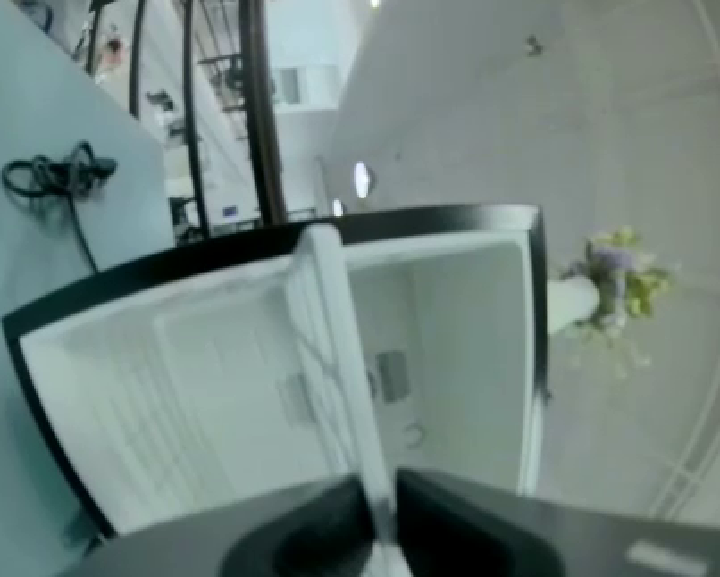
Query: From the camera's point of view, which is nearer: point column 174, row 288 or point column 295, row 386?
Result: Point column 174, row 288.
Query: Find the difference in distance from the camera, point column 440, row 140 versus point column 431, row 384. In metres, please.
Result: 2.531 metres.
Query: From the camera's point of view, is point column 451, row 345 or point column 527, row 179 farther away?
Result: Point column 527, row 179.
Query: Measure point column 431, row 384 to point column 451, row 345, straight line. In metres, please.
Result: 0.094 metres.
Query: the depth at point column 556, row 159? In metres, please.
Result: 1.919 metres.
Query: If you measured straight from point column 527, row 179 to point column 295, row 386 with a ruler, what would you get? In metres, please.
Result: 2.711 metres.
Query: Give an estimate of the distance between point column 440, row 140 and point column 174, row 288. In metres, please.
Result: 3.399 metres.
